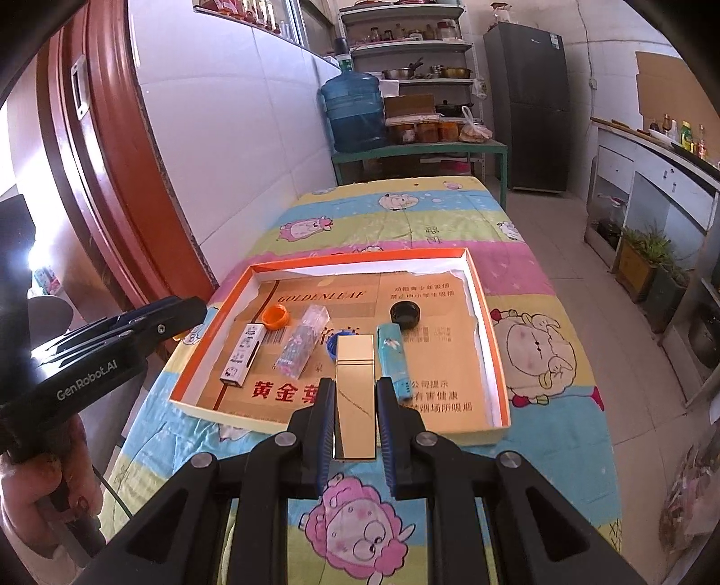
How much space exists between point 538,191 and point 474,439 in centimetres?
246.2

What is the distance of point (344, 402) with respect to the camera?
0.119m

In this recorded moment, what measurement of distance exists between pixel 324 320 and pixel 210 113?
45.5 centimetres

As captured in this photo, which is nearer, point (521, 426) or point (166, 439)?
point (521, 426)

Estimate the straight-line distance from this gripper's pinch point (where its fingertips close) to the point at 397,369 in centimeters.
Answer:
10.6

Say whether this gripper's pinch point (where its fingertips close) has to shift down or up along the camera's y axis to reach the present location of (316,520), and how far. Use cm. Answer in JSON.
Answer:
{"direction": "down", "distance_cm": 11.2}

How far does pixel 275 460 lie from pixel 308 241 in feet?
1.462

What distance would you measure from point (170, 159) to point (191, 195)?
0.237 ft

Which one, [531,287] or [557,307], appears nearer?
[557,307]

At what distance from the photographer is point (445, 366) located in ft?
0.774

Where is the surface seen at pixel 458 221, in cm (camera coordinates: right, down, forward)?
(17.6, -16.2, 44.1)

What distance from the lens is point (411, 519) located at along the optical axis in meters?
0.149

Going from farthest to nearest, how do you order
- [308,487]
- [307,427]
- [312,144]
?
[312,144] → [307,427] → [308,487]

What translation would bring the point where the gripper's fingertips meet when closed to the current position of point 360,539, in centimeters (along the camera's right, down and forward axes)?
(0.1, 11.8, 1.4)

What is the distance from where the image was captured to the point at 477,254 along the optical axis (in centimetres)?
36.0

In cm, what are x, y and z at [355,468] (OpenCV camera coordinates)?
(-0.2, 11.5, 18.5)

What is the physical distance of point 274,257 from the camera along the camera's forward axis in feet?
1.495

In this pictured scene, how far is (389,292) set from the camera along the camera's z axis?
0.324m

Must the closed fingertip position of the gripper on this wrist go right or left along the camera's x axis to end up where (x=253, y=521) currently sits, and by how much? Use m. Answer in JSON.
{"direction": "left", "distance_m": 0.024}

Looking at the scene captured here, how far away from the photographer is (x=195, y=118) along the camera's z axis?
1.068ft

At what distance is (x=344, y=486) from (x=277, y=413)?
9.1cm

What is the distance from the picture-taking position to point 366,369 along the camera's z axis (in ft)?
0.411

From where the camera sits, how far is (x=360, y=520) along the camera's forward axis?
15.4cm

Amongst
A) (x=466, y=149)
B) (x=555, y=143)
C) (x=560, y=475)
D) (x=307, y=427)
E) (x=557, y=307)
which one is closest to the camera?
(x=307, y=427)

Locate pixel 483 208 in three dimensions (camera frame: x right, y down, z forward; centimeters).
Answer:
(24.7, -20.8, 47.4)

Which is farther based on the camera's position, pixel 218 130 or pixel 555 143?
pixel 555 143

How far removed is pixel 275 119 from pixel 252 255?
0.448 meters
